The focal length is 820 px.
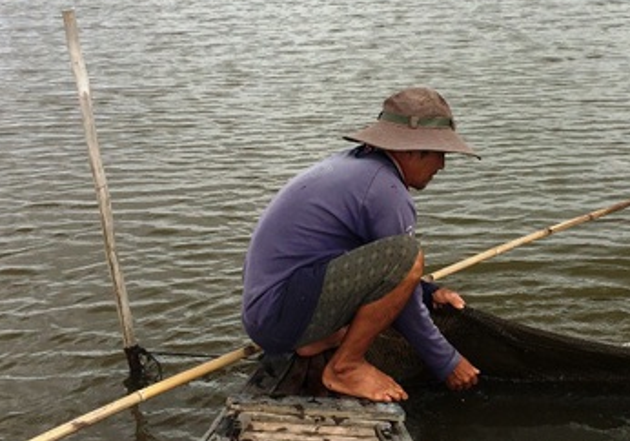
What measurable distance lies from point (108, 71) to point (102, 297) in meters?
9.28

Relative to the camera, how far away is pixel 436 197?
9.02 m

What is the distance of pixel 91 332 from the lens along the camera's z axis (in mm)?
6544

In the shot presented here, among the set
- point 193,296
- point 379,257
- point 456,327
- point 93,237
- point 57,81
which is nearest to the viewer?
point 379,257

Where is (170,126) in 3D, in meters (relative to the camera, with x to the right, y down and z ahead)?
(-2.05, -1.33, 11.98)

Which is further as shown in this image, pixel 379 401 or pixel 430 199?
pixel 430 199

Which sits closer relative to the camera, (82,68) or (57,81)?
(82,68)

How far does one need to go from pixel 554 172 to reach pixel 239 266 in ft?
13.3

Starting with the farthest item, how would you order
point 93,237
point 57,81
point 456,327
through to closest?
point 57,81 > point 93,237 > point 456,327

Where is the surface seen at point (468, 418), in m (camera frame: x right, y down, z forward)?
(0.98, 1.26, 5.13)

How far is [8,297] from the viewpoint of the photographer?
713 cm

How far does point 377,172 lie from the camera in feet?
13.7

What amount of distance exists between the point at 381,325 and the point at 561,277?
309cm

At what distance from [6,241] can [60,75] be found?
7870 millimetres

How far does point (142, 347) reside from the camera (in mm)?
6091

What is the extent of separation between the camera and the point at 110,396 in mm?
5707

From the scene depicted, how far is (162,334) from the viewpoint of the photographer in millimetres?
6507

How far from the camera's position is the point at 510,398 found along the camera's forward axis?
17.0 ft

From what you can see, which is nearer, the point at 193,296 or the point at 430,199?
the point at 193,296

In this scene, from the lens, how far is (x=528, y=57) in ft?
48.8

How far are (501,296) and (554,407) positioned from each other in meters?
1.74

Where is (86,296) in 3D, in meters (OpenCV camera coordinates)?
(-1.94, 0.65, 7.14)

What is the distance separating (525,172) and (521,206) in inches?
42.4
